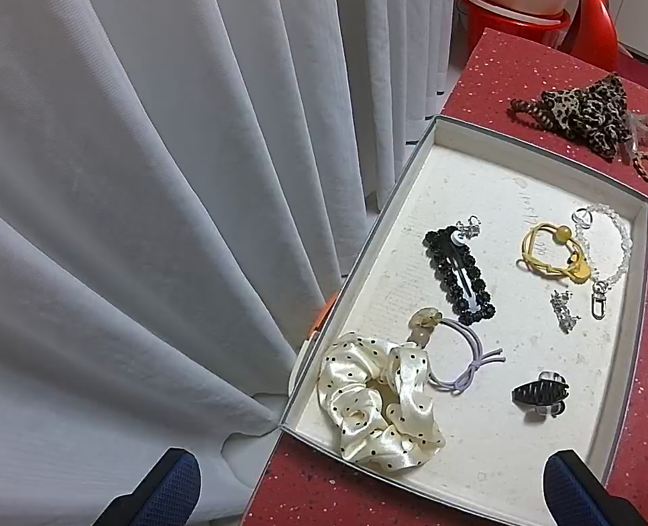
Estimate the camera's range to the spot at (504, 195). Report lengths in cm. 33.4 centimeters
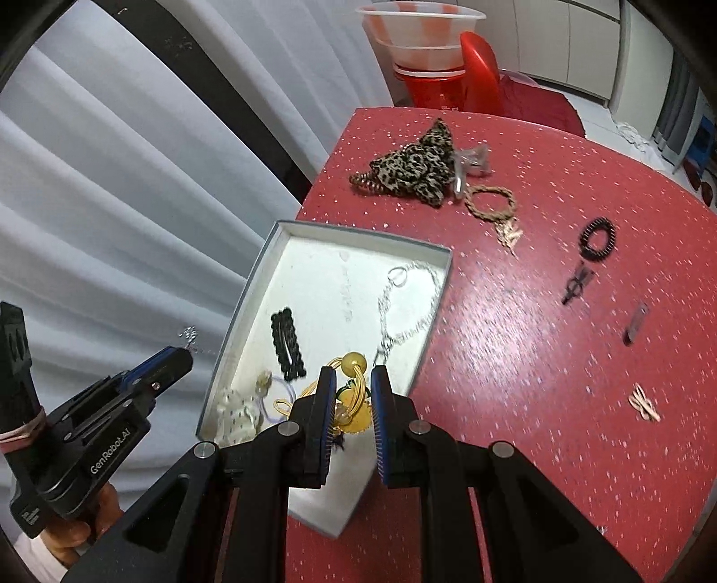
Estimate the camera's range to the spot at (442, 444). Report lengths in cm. 6.5 centimeters
